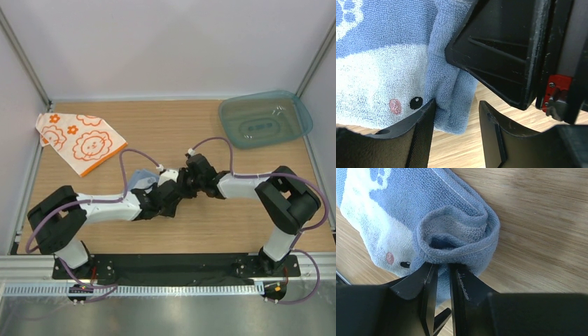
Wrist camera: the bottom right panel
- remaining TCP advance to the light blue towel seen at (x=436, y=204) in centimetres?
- 2.1 centimeters
